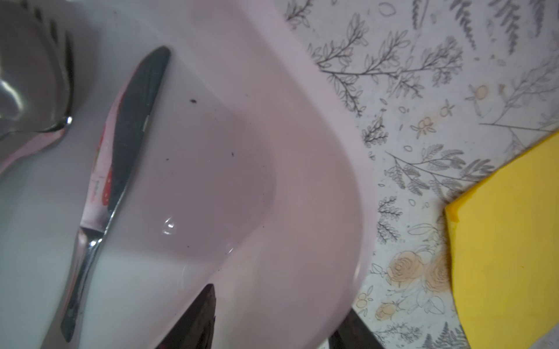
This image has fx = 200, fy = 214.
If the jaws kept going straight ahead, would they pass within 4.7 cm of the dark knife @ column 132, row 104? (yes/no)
No

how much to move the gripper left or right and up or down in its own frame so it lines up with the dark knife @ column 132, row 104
6.6 cm to the left, 7.7 cm up

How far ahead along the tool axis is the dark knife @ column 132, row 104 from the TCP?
4.0 cm

